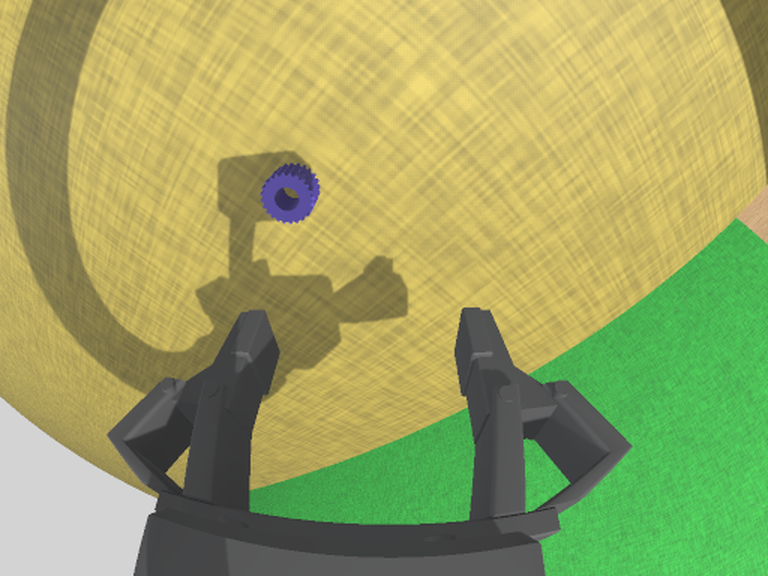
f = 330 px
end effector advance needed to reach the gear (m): 0.076
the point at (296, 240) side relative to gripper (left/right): left
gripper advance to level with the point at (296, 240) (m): 0.083
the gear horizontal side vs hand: left
